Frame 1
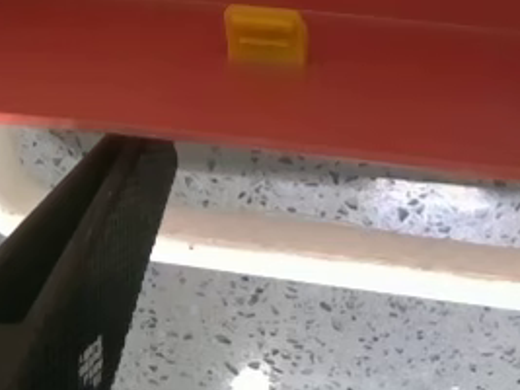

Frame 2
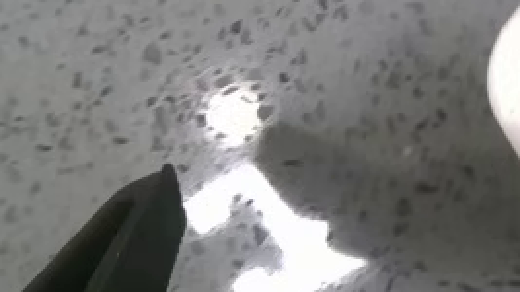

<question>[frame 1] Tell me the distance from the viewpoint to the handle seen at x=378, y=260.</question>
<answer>It's roughly 16.6 cm from the lens.</answer>
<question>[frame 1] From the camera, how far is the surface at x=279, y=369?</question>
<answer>22.0 cm from the camera.</answer>
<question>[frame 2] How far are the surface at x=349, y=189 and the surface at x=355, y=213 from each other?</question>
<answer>0.6 cm or so.</answer>
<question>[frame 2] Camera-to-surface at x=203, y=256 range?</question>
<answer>It's about 16.6 cm away.</answer>
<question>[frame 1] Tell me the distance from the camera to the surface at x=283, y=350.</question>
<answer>21.5 cm, roughly.</answer>
